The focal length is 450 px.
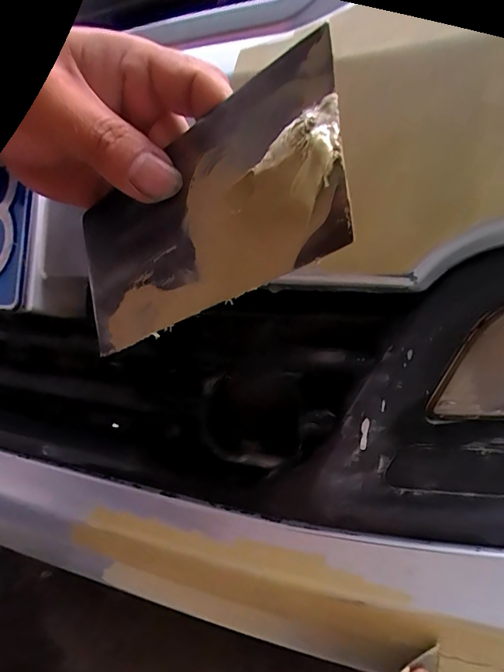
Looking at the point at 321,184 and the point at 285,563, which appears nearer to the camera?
the point at 321,184

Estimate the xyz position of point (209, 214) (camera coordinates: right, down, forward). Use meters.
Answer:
(-0.016, -0.046, 0.172)

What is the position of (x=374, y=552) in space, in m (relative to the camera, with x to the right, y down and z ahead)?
(0.072, 0.126, 0.263)

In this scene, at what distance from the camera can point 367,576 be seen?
26.0 centimetres

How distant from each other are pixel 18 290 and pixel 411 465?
274 mm

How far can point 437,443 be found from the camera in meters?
0.259

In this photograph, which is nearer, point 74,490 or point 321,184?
point 321,184

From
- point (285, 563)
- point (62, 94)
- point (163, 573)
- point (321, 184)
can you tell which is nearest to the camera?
point (321, 184)

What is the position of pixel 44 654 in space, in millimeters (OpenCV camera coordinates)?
(-327, 502, 712)

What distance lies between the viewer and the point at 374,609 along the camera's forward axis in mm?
256

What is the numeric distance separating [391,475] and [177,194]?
20.0 cm

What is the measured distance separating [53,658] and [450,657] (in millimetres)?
697

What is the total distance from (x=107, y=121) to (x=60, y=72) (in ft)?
0.079

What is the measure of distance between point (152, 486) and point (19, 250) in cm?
18.7

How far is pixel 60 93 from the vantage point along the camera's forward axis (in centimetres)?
17.0

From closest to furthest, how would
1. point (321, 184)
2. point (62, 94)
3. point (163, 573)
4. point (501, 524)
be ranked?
point (321, 184), point (62, 94), point (501, 524), point (163, 573)

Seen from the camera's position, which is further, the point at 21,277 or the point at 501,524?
the point at 21,277

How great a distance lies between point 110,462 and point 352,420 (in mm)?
189

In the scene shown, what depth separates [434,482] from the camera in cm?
26.3

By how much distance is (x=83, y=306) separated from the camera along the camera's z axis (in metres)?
0.349

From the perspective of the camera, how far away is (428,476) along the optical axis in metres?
0.263

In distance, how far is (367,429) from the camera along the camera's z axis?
0.861ft

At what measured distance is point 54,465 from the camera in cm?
36.1
